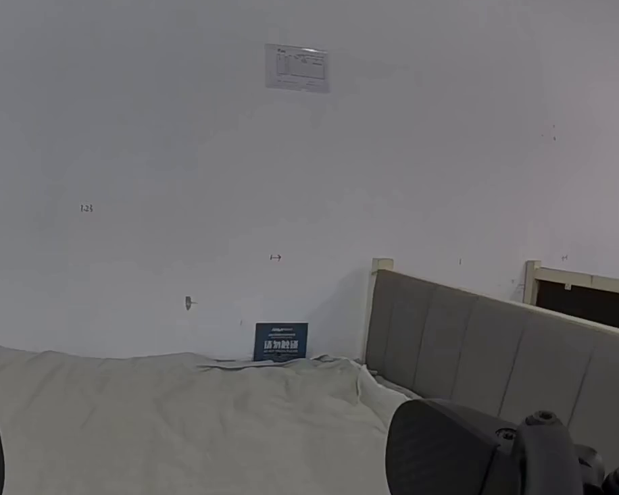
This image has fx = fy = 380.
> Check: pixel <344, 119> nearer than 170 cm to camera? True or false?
True.
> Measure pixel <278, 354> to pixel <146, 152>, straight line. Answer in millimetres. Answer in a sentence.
The Euclidean distance from pixel <278, 354> to pixel <146, 152> measures 791 mm.
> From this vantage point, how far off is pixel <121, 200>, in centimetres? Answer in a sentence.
Pixel <121, 200> sits 107.3 cm from the camera.
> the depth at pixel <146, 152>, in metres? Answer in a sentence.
Along the camera's viewing axis, pixel <146, 152> is 1.087 m out.
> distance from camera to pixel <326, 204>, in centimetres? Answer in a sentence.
Pixel <326, 204> appears at a camera distance of 128.3 cm.
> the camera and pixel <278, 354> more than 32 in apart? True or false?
True.
